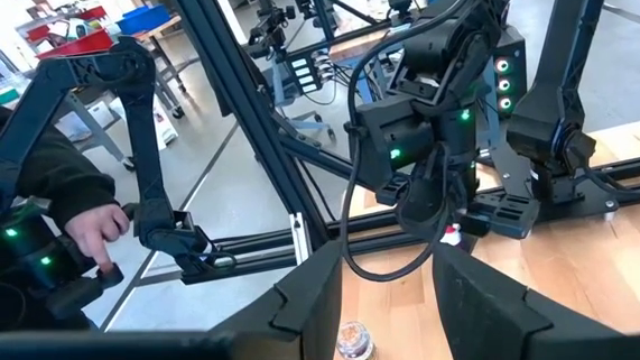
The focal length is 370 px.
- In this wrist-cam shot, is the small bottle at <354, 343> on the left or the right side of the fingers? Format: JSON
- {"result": "left"}
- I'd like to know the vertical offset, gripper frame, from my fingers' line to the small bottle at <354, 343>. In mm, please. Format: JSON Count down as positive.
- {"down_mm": 244}
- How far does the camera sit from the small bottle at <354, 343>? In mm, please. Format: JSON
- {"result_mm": 409}
